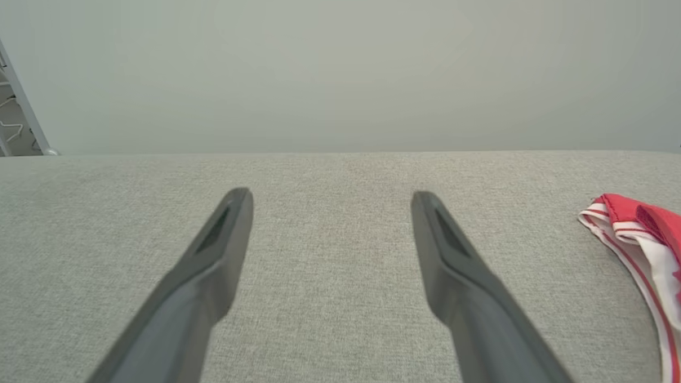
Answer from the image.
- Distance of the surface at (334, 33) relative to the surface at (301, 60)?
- 6.7 cm
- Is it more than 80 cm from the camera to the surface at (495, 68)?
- nope
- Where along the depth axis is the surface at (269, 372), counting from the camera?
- 22.5 cm
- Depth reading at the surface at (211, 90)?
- 66.7 cm
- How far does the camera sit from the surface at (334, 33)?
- 58.3 cm
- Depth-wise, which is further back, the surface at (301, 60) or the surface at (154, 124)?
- the surface at (154, 124)
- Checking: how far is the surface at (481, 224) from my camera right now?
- 32.7 cm
